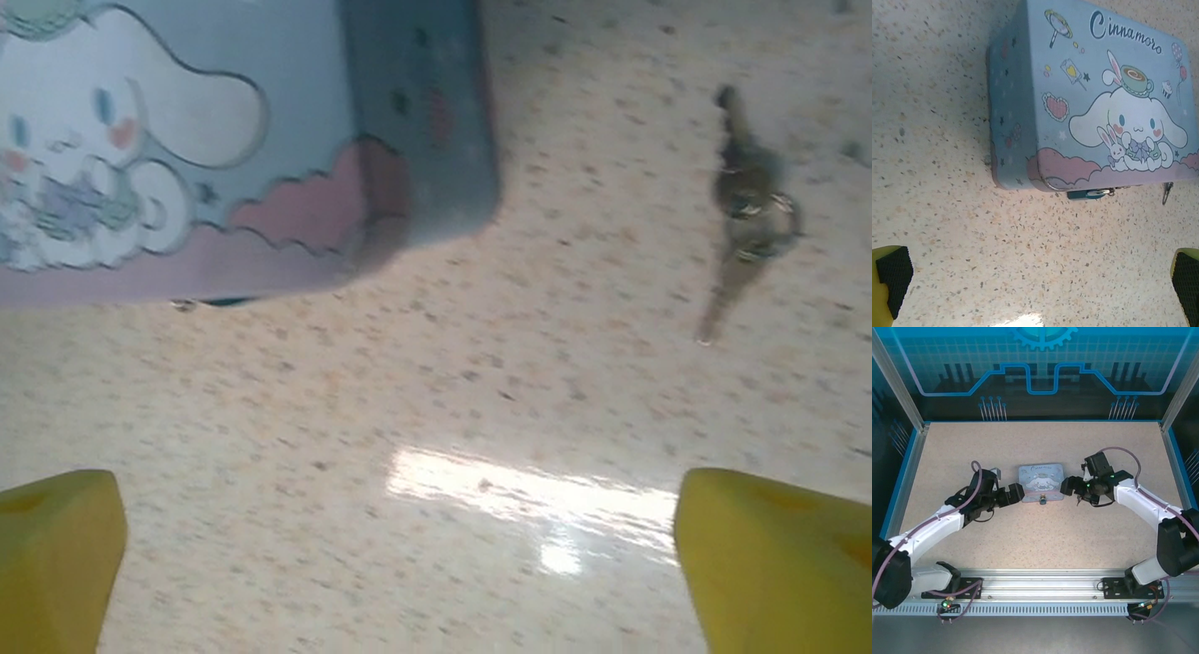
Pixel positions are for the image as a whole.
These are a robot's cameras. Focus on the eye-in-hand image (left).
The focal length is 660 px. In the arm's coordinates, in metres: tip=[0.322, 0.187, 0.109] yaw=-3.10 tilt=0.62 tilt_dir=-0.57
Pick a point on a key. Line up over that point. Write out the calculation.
Key: pixel (746, 210)
Spot straight below the gripper: (579, 346)
Gap right in the image ≈ 0.039 m
Gap up in the image ≈ 0.037 m
Image right, in the arm's axes = (cos(yaw), sin(yaw)) = (cos(-3.10), sin(-3.10)) = (-0.999, -0.042)
Image up, in the arm's axes = (-sin(yaw), cos(yaw)) = (0.042, -0.999)
Move = gap right × image right + gap up × image up = 0.039 × (-0.999, -0.042) + 0.037 × (0.042, -0.999) = (-0.037, -0.039) m
Target = tip + move = (0.322, 0.187) + (-0.037, -0.039) = (0.285, 0.148) m
Length of the move = √((-0.037)² + (-0.039)²) = 0.054 m
Lined up before the move (within 0.02 m)? 0.054 ≥ 0.02, so no
